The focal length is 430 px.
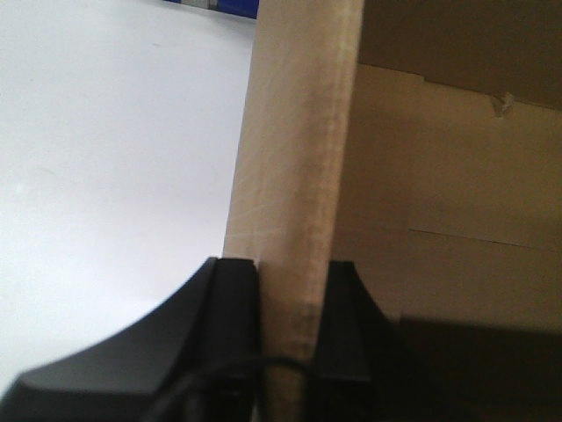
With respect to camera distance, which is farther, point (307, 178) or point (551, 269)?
point (551, 269)

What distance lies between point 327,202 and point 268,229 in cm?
3.5

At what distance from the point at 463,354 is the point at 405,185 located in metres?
0.146

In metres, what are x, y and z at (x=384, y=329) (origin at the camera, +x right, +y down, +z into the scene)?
(0.022, 0.027, 0.084)

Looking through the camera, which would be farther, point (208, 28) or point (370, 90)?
point (208, 28)

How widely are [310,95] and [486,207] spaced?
0.348m

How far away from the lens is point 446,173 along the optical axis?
14.87 inches

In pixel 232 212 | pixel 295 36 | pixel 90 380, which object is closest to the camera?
pixel 90 380

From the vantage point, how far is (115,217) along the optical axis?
1.484 ft

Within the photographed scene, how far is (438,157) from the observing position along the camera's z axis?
379 millimetres

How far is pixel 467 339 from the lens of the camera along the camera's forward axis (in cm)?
35.8

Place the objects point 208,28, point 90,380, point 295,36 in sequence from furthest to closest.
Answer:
point 208,28, point 295,36, point 90,380

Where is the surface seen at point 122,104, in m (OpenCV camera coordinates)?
(-0.175, -0.101, 0.510)

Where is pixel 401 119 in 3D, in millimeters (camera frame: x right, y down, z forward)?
(114, -62, 377)

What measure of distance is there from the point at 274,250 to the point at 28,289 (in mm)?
386

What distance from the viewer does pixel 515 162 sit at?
15.62 inches

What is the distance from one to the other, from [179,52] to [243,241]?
1.492 ft

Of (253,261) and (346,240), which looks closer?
(253,261)

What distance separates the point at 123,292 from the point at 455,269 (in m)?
0.307

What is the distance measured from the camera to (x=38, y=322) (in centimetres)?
39.3

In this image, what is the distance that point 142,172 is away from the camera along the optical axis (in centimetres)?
47.8

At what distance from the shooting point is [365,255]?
35.3 cm

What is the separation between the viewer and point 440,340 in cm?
35.2
